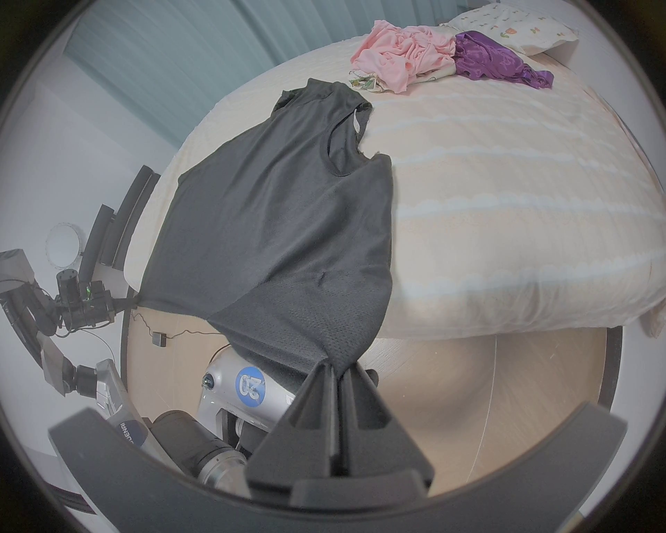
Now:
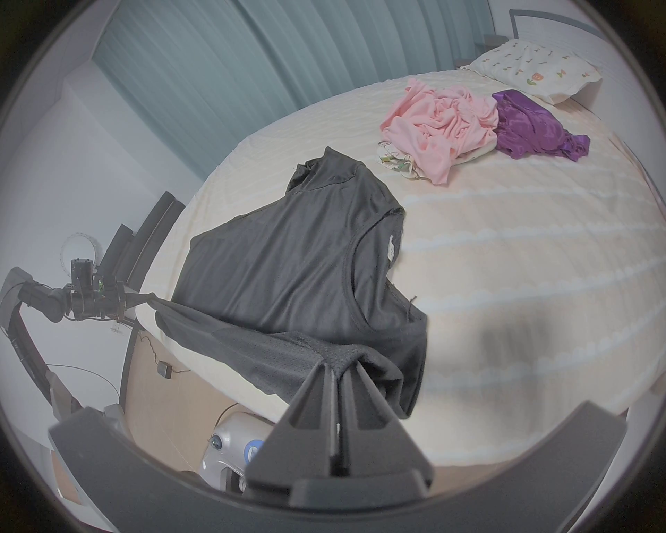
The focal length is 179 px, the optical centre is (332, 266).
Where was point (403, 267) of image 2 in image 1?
[369, 141]
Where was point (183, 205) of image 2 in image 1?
[160, 174]
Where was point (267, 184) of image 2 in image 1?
[248, 121]
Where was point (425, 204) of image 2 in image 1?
[389, 104]
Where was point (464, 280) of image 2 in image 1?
[422, 140]
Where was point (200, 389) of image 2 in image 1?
[194, 347]
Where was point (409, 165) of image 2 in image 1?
[373, 80]
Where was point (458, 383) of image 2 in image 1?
[428, 205]
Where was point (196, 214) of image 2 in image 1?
[179, 166]
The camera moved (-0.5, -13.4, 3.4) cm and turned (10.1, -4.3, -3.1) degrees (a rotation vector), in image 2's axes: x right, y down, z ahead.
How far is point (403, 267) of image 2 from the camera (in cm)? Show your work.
Same point in image 1: (369, 141)
Lens distortion: too large to triangulate
Estimated depth ≈ 20.4 cm
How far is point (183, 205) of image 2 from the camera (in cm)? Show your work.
Same point in image 1: (160, 174)
Lens distortion: too large to triangulate
Estimated depth ≈ 181.4 cm
